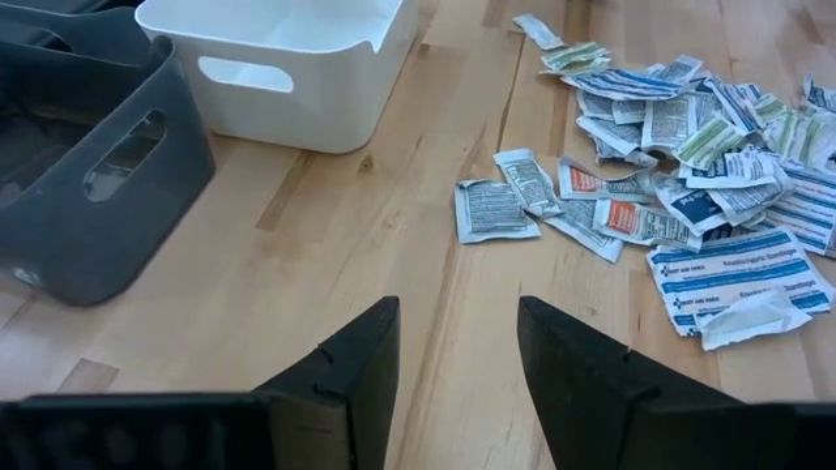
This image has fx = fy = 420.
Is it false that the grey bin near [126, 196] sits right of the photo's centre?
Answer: yes
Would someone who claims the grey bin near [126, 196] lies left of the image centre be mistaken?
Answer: no
